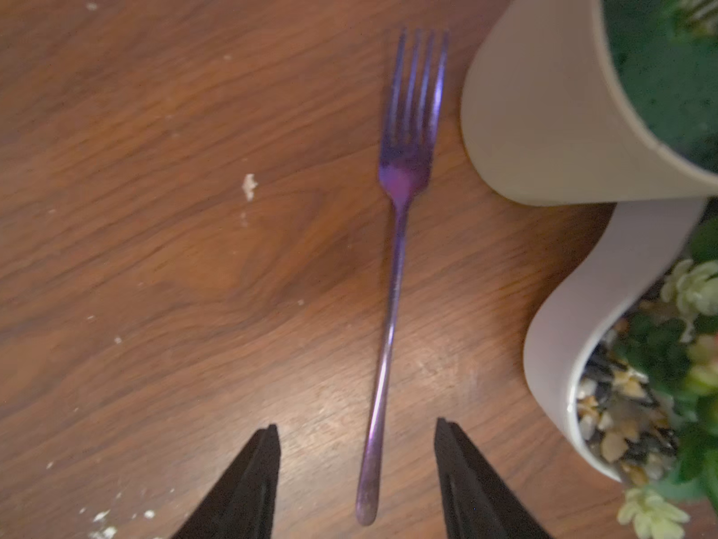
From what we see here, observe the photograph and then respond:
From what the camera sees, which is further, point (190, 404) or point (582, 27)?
point (190, 404)

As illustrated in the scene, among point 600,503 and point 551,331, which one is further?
point 600,503

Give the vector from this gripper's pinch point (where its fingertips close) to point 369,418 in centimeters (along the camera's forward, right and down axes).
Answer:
(5.8, 1.0, 1.9)

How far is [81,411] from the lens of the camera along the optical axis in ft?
0.48

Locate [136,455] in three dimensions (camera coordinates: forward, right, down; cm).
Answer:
(15.0, -11.6, 9.0)

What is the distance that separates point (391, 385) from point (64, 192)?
0.18 m

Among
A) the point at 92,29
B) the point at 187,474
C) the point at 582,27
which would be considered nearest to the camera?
the point at 582,27

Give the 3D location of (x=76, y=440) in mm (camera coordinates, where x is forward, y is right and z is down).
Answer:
(147, -146, 82)

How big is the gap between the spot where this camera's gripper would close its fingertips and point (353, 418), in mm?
63

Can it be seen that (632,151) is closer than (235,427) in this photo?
Yes

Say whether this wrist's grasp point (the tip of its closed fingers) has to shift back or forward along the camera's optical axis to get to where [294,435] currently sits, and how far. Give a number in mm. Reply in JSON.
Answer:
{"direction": "forward", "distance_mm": 59}

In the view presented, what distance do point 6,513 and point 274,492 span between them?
0.602 ft

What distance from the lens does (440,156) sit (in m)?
0.14

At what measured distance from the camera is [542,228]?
14.9cm

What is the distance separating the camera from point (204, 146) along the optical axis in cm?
13.4

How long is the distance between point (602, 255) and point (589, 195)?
0.161 ft

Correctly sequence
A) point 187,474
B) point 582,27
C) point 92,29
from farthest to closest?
point 187,474, point 92,29, point 582,27

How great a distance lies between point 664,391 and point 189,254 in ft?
0.62

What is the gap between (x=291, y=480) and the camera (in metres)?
0.16

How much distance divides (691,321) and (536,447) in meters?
0.09

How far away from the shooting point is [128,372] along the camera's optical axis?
0.473 ft

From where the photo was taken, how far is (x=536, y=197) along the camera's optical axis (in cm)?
12.7

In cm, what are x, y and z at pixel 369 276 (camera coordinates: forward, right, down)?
(14.6, 0.5, 0.3)

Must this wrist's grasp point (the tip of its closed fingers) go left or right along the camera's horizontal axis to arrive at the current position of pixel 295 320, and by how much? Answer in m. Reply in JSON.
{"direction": "left", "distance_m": 0.027}

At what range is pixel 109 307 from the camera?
0.14 m

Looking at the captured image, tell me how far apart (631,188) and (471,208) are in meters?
0.06

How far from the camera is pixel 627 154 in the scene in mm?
77
